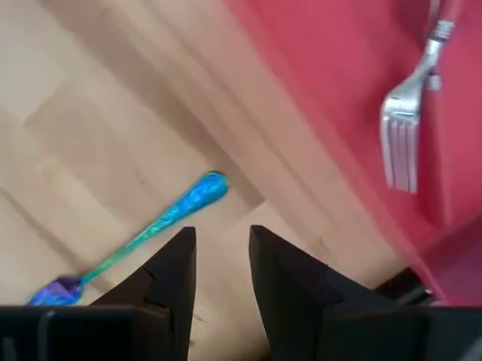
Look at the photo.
Q1. To widen the gap between the blue patterned handle at 208,191 and the teal-handled fork at 60,292 by moving only the teal-handled fork at 60,292, should it be shoved right or left in the image?
A1. left

Q2. When the blue patterned handle at 208,191 is spotted after the teal-handled fork at 60,292 during a straight side-to-side glance across the photo, toward which side, right or left, is the glance moving?
A2. right

